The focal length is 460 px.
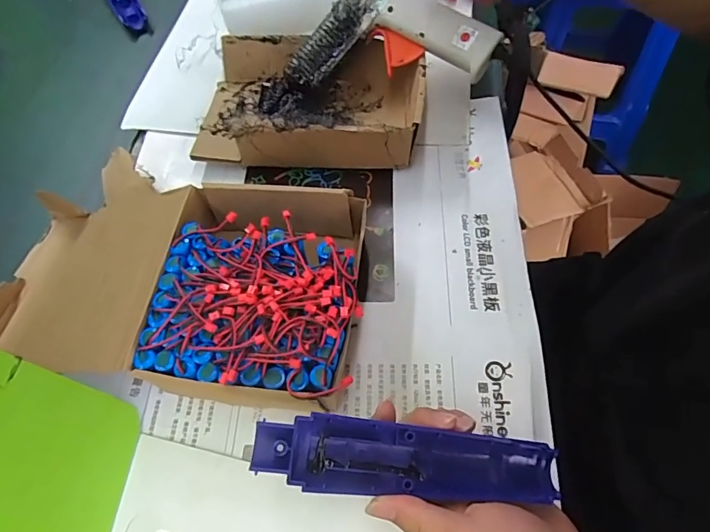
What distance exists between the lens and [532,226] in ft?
2.607

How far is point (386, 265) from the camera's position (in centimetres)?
39.0

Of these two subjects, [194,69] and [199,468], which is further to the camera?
[194,69]

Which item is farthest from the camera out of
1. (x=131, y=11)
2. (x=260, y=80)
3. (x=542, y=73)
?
(x=542, y=73)

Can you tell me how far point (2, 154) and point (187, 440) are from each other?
0.427 meters

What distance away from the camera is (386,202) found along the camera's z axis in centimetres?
42.9

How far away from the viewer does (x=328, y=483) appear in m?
0.248

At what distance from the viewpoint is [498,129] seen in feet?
1.471

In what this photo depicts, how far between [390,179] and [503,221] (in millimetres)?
113

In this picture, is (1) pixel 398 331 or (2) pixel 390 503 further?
(1) pixel 398 331

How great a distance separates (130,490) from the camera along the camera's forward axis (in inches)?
12.40

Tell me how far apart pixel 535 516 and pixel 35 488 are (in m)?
0.627

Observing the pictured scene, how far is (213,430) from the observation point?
0.332m

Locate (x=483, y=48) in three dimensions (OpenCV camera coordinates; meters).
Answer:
(0.116, -0.196, 0.414)

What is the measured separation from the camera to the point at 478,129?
1.481ft

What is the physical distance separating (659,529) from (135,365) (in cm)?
36.5

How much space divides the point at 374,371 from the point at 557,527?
0.149 meters

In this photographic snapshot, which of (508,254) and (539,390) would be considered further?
(508,254)

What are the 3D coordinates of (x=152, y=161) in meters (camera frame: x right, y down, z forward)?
(-0.202, -0.104, 0.457)

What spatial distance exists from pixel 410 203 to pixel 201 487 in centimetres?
27.9

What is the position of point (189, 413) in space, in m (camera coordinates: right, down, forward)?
(-0.122, 0.109, 0.340)

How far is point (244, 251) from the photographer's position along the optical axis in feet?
1.119

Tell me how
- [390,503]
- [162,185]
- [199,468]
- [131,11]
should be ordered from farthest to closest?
1. [131,11]
2. [162,185]
3. [199,468]
4. [390,503]
